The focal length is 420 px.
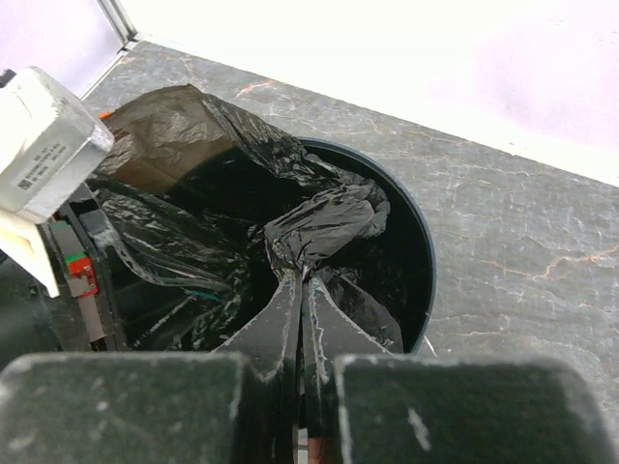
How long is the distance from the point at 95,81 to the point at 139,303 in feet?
2.42

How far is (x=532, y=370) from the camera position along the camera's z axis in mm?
33

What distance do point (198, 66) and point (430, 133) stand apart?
1.464ft

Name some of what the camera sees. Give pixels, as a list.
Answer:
- bag (324, 222)

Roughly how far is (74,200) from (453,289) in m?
0.46

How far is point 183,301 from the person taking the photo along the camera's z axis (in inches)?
9.55

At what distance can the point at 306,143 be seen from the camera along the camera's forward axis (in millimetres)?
334

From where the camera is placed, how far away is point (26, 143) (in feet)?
0.43

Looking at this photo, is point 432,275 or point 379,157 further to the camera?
point 379,157

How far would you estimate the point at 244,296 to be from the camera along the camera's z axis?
0.28m

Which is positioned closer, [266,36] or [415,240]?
[415,240]

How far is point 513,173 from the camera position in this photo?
1.951 ft

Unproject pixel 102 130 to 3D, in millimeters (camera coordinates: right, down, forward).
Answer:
(-74, -37, 148)

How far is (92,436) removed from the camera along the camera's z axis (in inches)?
1.18

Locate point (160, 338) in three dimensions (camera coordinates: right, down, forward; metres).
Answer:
(-0.086, 0.062, 0.239)

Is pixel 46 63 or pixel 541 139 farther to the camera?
pixel 46 63

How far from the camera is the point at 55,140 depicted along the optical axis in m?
0.14

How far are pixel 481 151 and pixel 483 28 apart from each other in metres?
0.17
